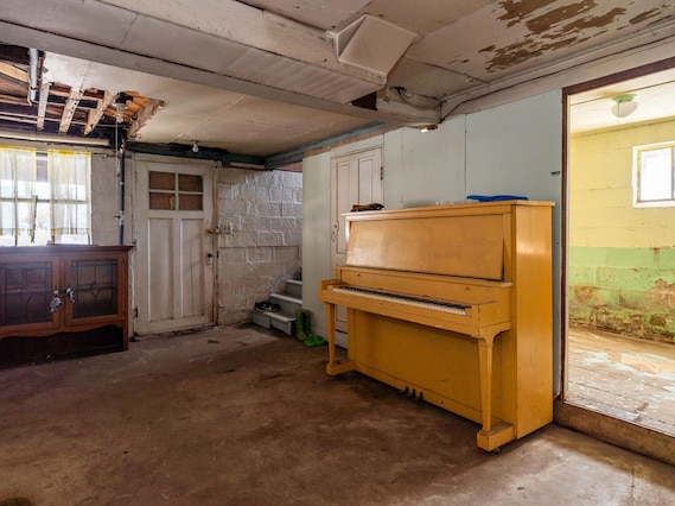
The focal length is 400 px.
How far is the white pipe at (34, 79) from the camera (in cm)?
260.4
